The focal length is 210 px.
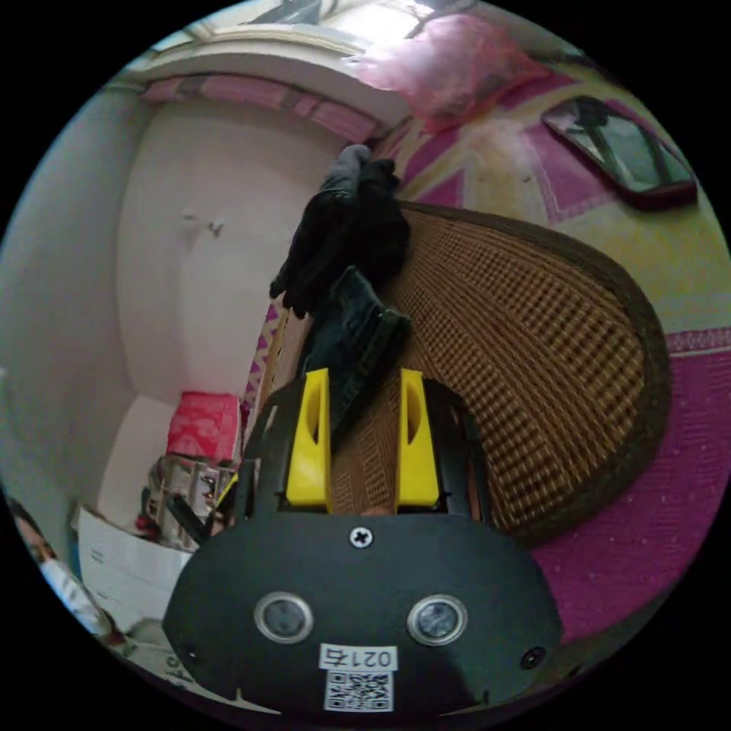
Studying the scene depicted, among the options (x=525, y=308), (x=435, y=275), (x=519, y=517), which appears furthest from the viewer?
(x=435, y=275)

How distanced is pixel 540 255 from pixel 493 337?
0.07m

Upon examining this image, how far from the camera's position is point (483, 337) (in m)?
0.14

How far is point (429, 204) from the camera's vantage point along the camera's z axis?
0.806 feet

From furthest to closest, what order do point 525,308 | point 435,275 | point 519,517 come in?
point 435,275, point 525,308, point 519,517

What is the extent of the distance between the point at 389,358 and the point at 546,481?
17.2 cm

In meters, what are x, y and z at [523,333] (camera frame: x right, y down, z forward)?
(0.096, -0.023, 0.111)

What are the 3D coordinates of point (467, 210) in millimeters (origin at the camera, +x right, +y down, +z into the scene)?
(108, -171, 178)

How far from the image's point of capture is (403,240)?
0.26 metres

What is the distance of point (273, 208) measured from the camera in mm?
1477

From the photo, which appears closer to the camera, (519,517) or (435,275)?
(519,517)

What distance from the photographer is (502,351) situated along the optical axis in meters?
0.12

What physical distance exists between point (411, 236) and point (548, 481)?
12.03 inches

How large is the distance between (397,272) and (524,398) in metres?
0.22

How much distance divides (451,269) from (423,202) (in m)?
0.19

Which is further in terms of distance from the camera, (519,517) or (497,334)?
(497,334)

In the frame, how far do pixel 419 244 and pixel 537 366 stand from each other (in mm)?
212

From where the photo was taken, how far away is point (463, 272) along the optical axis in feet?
0.55

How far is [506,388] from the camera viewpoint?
114mm

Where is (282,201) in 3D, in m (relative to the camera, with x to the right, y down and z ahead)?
(-0.736, -1.472, 1.454)

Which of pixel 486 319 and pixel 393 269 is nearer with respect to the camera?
pixel 486 319

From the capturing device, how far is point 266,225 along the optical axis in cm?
155.9

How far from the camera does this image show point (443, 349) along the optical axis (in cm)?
16.8
